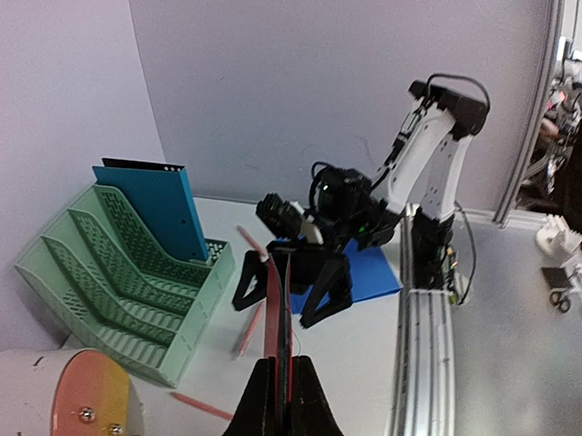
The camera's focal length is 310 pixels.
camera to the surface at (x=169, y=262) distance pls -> Close to 65.5 cm.
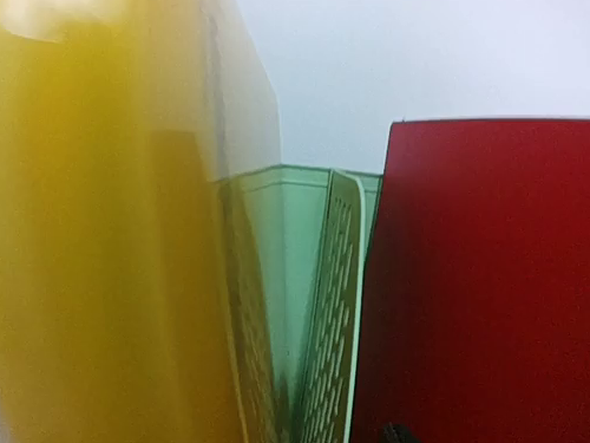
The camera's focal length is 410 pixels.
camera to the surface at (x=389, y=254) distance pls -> Close to 24.4 cm.
